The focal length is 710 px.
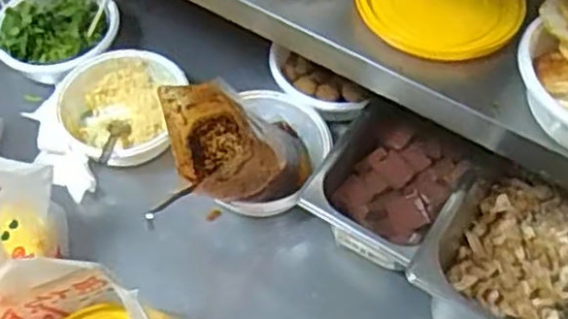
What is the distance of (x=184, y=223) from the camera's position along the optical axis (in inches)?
34.15

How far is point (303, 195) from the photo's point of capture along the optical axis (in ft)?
2.619

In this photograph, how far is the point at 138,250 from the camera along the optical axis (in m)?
0.852

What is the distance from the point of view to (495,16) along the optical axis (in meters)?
0.715

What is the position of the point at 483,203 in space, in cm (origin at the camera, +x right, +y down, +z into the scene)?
(22.5, 4.9, 81.9)

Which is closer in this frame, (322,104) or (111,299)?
(111,299)

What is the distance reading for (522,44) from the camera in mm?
653

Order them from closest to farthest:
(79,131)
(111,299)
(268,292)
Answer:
1. (111,299)
2. (268,292)
3. (79,131)

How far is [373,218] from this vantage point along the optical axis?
0.826 m

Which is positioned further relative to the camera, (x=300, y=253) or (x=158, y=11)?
(x=158, y=11)

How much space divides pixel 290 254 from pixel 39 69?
0.422 m

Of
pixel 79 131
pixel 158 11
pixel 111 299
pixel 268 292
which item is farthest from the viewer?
pixel 158 11

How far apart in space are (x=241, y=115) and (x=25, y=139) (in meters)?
0.358

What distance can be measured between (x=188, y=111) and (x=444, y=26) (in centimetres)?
30.2

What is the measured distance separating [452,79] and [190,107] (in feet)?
0.977

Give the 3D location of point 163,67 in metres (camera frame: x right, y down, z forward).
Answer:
(-0.164, -0.125, 0.959)

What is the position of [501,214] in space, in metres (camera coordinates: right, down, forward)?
(0.244, 0.061, 0.814)

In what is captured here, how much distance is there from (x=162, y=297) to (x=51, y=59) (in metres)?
0.376

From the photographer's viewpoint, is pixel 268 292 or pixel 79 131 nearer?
pixel 268 292

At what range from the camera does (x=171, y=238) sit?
863 mm

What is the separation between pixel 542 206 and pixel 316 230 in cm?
26.5

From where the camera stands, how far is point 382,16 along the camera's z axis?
72.3cm

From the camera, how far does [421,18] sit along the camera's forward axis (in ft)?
2.375
